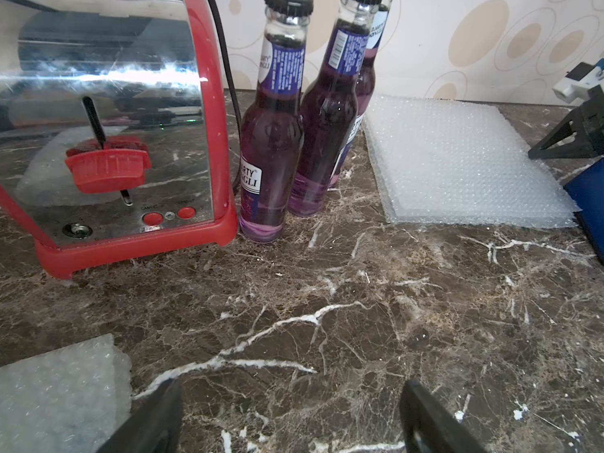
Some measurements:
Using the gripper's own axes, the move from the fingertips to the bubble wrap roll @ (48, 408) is 15.0 centimeters to the left, 7.6 centimeters down and 4.4 centimeters forward.
